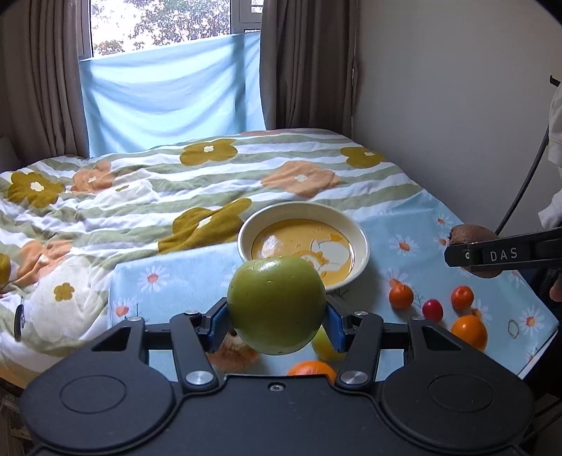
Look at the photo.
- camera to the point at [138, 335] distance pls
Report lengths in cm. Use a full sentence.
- From the lens, the point at [138, 335] is about 8.0 cm away.
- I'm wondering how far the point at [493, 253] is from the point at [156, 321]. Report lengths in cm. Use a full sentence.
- The straight-line distance between the point at [156, 321] and the point at [493, 253] is 37.7 cm.
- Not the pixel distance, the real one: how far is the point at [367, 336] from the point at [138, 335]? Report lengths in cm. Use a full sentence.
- The estimated distance from the point at [138, 335] to the point at [367, 336] is 8.2 cm.
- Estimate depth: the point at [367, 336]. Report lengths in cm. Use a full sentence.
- The distance from the camera to the point at [367, 336] is 8.5 cm.
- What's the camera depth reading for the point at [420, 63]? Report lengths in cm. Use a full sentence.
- Judging by eye, the point at [420, 63] is 83.8 cm from the camera.
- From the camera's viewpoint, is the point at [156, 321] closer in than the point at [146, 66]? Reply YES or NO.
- YES.
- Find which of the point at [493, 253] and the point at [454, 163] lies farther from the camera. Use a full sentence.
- Of the point at [493, 253] and the point at [454, 163], the one with the larger depth is the point at [454, 163].
